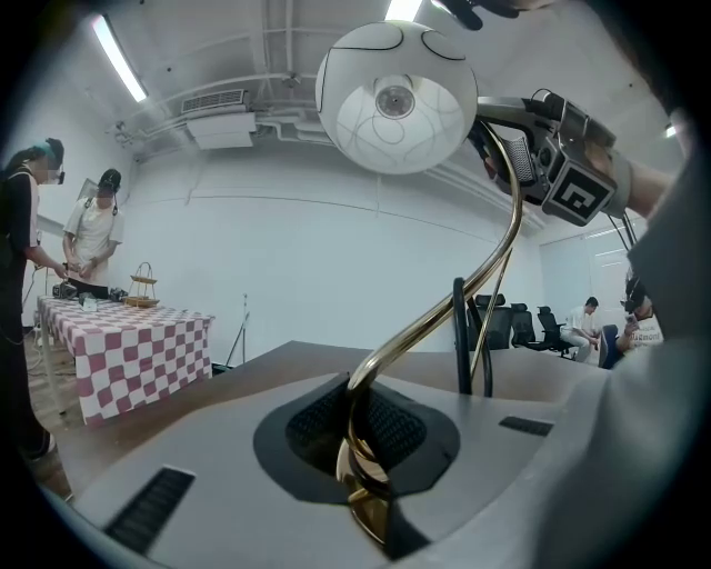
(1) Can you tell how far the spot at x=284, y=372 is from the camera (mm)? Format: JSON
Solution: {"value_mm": 418}
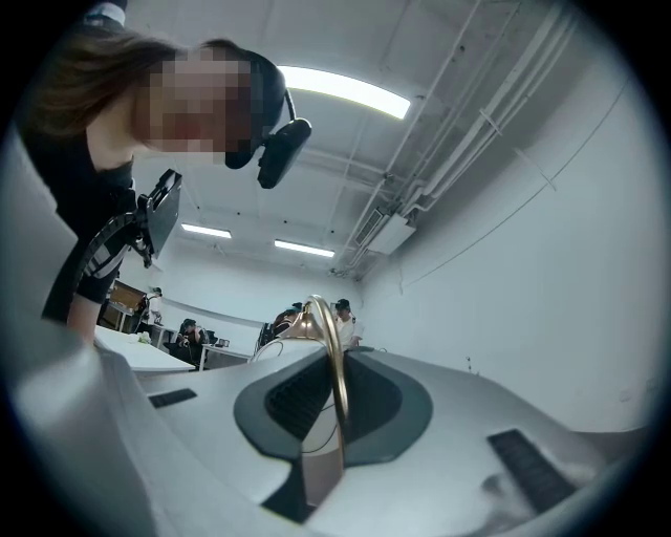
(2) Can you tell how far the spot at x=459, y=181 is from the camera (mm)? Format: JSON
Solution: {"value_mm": 1733}
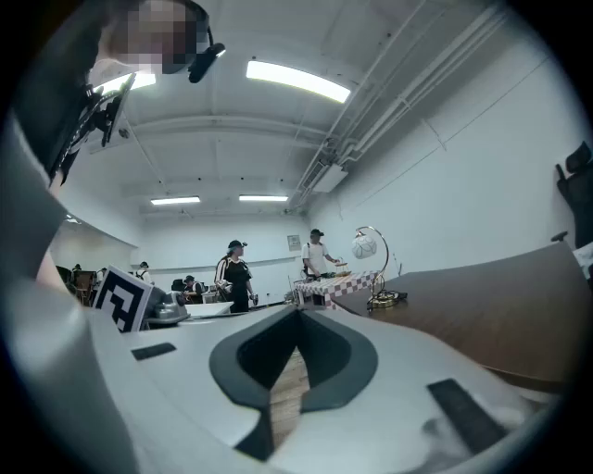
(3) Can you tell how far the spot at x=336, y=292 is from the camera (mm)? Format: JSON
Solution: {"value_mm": 1518}
